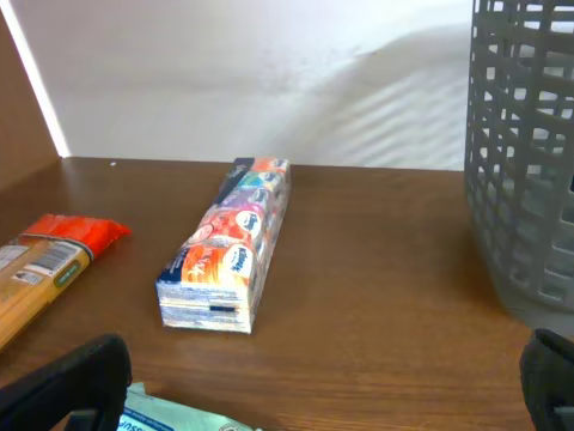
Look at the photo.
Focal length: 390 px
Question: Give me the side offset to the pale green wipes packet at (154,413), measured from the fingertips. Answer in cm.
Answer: Left by 11 centimeters.

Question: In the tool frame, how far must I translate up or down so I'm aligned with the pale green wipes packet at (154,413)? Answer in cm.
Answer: Down by 13 centimeters.

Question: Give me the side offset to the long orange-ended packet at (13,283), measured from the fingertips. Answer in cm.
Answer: Left by 28 centimeters.

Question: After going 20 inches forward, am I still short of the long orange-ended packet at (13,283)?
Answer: No.

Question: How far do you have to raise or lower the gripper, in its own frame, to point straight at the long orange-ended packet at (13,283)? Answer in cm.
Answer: Down by 13 centimeters.

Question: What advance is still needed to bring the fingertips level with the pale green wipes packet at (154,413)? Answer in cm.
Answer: Approximately 8 centimeters.

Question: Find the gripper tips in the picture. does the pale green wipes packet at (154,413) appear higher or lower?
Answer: Lower.

